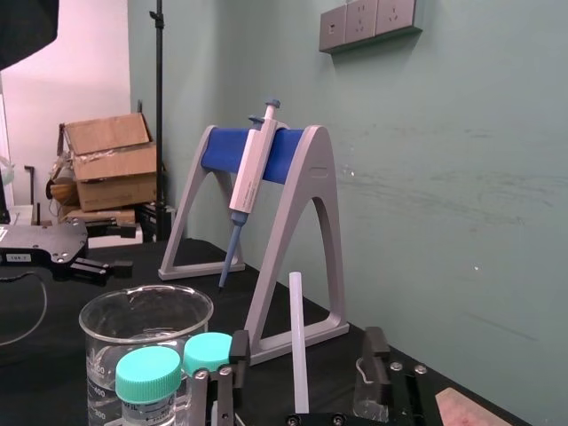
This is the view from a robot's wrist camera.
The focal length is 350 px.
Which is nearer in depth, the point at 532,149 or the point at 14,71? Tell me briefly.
The point at 532,149, I think.
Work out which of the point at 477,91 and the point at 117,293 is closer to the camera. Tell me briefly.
The point at 117,293, I think.
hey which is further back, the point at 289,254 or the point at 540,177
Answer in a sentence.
The farther one is the point at 289,254.
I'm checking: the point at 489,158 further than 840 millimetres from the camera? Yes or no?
No.
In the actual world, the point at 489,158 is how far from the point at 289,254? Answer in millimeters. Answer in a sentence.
That's roughly 608 millimetres.
